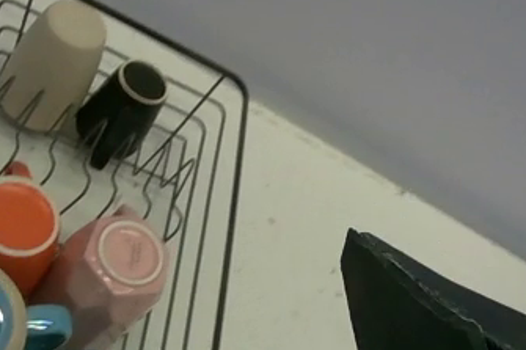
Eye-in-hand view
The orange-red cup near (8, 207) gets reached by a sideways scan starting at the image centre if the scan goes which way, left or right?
left
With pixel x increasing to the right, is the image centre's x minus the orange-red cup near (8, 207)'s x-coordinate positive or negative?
positive
